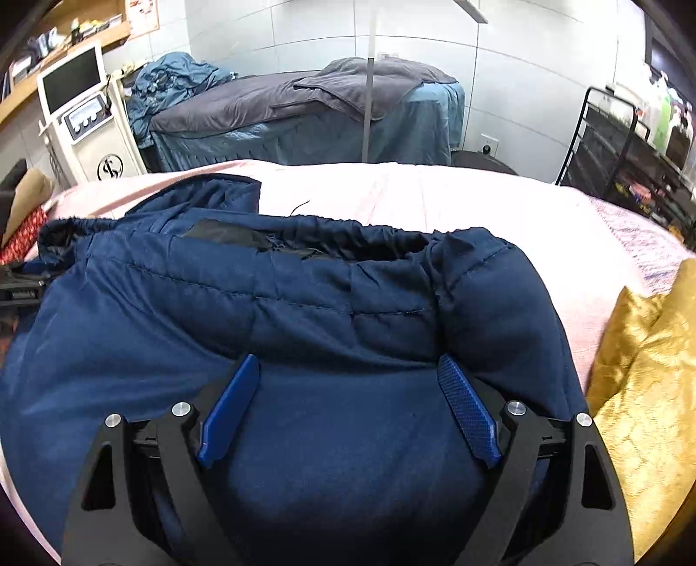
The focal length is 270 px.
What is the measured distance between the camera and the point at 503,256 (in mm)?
96

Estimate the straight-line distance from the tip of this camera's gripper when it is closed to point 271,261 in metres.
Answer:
0.063

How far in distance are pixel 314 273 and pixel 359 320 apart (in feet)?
0.107

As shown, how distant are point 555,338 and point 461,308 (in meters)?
0.042

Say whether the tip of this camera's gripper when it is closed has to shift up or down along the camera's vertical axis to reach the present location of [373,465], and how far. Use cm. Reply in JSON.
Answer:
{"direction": "down", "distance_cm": 2.7}

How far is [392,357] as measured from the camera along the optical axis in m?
0.117

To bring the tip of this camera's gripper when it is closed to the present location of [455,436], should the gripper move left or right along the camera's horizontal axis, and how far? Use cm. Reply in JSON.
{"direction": "right", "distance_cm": 3.8}

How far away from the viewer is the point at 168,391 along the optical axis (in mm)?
108

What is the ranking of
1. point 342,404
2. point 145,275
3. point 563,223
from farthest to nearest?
point 563,223
point 145,275
point 342,404

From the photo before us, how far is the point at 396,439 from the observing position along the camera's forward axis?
85 mm

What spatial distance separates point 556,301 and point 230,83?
1817 millimetres

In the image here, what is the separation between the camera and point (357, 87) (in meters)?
0.516

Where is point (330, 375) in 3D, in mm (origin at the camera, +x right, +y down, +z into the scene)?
(-7, 43, 117)

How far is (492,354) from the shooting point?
9.0 centimetres

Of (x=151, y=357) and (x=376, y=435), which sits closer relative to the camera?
(x=376, y=435)

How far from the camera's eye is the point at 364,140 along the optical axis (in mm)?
595

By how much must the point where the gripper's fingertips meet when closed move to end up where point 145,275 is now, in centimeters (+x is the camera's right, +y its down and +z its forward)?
(-12.7, -4.0, 0.4)

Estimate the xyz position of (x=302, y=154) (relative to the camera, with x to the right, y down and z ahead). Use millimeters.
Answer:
(-133, -374, 725)

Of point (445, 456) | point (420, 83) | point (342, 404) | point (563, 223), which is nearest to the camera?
point (445, 456)

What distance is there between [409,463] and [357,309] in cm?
6.8

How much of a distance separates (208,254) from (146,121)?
171.5 cm

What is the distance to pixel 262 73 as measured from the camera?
1323 millimetres

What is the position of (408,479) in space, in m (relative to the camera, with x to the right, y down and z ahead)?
(0.020, 0.065, 0.069)

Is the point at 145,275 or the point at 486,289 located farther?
the point at 145,275

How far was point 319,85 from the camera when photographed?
0.533m

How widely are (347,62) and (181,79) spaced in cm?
121.9
